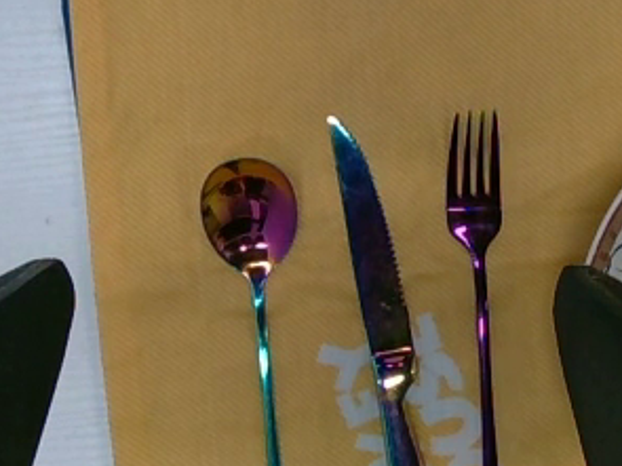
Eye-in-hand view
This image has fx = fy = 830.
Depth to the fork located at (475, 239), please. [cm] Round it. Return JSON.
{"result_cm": 35}

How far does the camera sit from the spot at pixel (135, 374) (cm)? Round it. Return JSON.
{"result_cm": 36}

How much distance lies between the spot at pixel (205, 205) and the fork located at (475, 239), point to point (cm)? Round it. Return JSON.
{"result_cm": 12}

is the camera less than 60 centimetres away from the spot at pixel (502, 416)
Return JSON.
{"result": true}

